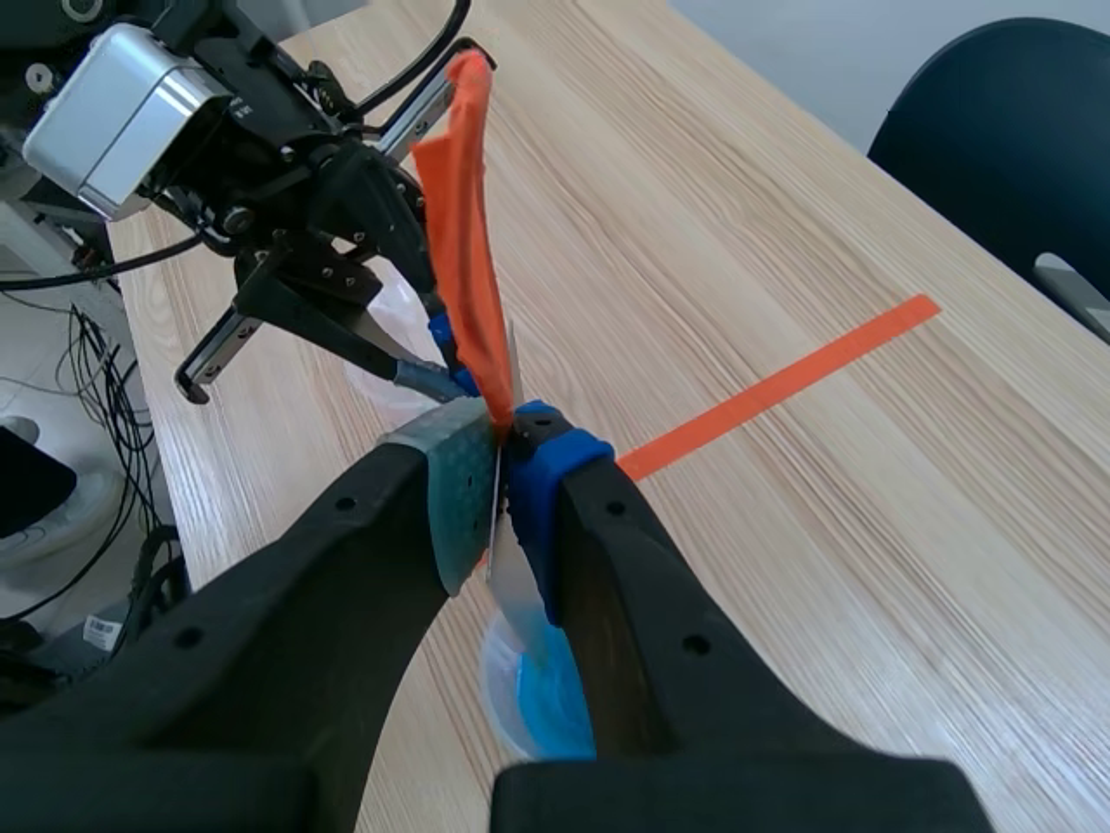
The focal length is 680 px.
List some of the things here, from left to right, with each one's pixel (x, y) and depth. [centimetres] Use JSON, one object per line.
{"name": "white shoe", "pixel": [26, 429], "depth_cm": 124.6}
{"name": "white shoe", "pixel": [96, 497], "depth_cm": 116.0}
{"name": "clear plastic cup", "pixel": [398, 308], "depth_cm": 53.6}
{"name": "orange tape strip", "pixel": [642, 462], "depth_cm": 44.8}
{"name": "black chair", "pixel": [1005, 132], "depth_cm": 51.5}

